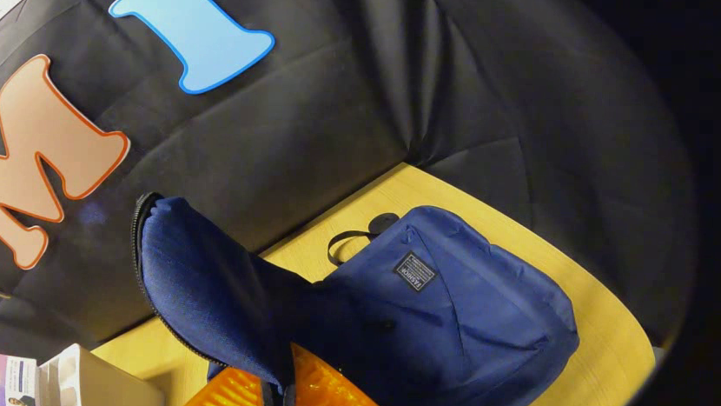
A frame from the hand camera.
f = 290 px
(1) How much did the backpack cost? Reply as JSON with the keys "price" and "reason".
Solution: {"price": null, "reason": "The photo shows no price, so I can't tell what the backpack cost."}
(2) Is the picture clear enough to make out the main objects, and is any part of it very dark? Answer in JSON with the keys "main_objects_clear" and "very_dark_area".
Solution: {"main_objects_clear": true, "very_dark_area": "the right side"}
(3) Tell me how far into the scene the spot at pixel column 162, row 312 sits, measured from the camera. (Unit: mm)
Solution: 76
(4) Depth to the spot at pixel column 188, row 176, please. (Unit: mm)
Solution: 401
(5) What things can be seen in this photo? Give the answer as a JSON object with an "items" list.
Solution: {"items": ["blue backpack", "orange gripper fingers", "yellowish wooden table", "black fabric backdrop", "orange letter cutout", "light blue letter cutout", "white box-like object"]}
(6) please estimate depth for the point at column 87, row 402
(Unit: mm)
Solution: 130
